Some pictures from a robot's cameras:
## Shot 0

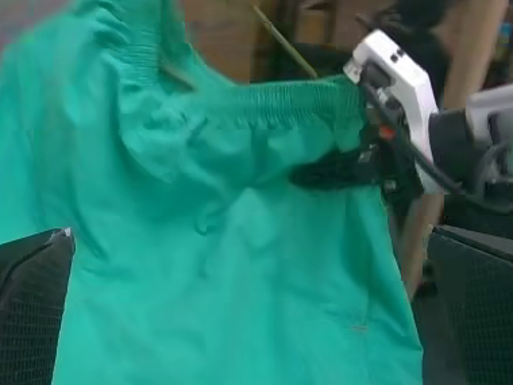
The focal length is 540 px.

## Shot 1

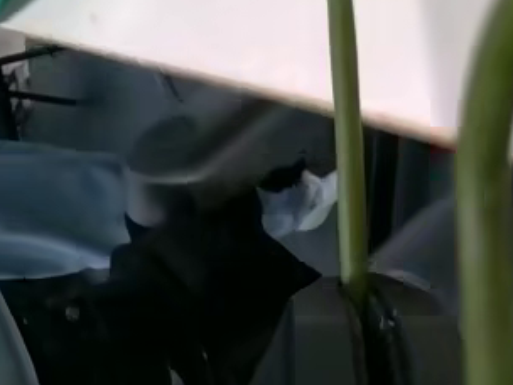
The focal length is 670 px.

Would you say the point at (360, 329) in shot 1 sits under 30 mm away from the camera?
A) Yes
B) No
B) No
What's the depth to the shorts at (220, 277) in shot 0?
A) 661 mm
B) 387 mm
B) 387 mm
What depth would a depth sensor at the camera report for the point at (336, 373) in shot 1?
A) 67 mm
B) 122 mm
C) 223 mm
A) 67 mm
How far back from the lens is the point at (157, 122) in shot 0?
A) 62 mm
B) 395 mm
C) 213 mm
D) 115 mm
B) 395 mm
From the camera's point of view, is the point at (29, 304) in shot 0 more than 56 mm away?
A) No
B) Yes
B) Yes
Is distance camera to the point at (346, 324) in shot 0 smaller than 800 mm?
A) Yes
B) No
A) Yes
